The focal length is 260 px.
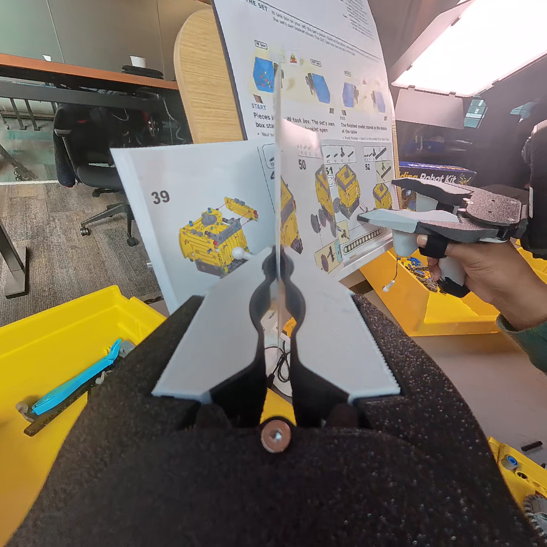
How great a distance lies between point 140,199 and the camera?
0.155m

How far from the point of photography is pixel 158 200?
0.528 ft

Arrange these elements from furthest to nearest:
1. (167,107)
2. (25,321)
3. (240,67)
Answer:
(167,107) > (25,321) > (240,67)

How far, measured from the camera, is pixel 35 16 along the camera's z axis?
2321 millimetres

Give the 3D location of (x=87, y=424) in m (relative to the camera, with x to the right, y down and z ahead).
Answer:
(-0.041, 0.034, 0.059)

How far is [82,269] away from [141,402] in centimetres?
195.5

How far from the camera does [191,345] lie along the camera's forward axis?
77 millimetres

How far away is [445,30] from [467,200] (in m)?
0.339

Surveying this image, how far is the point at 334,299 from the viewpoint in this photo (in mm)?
94

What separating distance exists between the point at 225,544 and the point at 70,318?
1.067ft

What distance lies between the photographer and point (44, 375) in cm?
28.1

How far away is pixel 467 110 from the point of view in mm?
596

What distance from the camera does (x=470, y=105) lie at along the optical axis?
1.961ft

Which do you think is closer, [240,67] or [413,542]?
[413,542]

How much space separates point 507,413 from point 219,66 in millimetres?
508

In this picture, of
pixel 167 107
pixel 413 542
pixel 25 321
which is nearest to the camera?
pixel 413 542

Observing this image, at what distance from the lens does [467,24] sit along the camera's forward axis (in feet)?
1.268

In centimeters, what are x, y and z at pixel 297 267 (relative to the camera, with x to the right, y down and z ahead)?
(1.1, -0.3, 11.3)

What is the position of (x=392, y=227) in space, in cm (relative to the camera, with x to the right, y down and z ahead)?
(13.5, -5.1, 28.3)

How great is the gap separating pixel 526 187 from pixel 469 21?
153.4cm

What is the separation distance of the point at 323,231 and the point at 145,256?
73.15 inches

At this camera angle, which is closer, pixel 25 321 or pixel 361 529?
pixel 361 529
